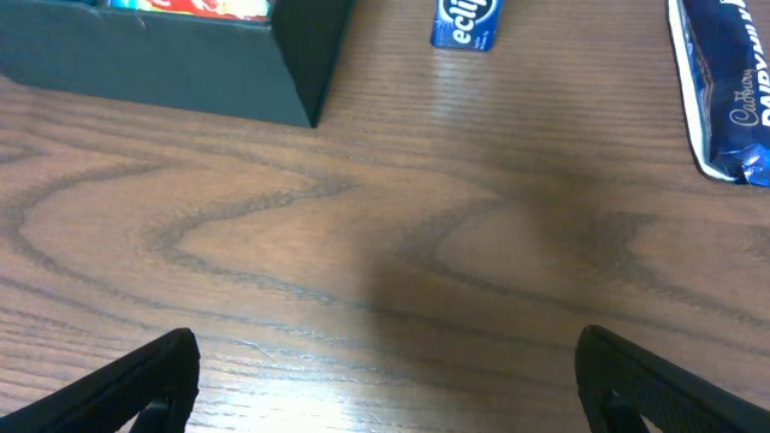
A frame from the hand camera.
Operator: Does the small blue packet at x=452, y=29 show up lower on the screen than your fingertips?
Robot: no
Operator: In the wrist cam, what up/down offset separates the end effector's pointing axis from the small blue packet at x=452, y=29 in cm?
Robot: up 7.6 centimeters
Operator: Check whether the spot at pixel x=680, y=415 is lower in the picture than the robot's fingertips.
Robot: yes
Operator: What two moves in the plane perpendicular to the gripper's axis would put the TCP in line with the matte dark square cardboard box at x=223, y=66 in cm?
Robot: left 7.8 centimeters, up 5.8 centimeters
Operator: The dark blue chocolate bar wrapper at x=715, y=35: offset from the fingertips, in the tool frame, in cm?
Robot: right 18.3 centimeters, up 7.3 centimeters, forward 16.5 centimeters
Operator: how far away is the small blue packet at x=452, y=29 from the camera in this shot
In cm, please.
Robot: 23.1 centimeters
